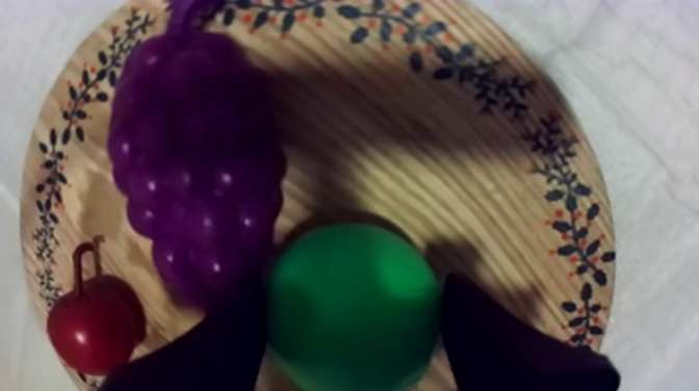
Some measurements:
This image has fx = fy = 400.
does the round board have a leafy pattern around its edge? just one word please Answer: yes
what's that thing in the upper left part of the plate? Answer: it's a shiny purple bunch of grapes, probably a toy.
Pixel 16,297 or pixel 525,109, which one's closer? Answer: Pixel 525,109, by the look of it.
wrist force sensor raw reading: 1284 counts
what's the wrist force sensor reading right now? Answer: the wrist force sensor reads 1284 counts.
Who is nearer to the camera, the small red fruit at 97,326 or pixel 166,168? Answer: Pixel 166,168 is nearer the lens.
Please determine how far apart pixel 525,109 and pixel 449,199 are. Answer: About 4.7 cm, straight-line.
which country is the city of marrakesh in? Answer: marrakesh is in morocco.
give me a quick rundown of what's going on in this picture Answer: a round wooden plate with a painted leafy border sits on a whitish cloth. on it are a purple bunch of grapes, a red cherry-like fruit and a smooth green rounded object. two dark gripper fingers are on either side of the green object.
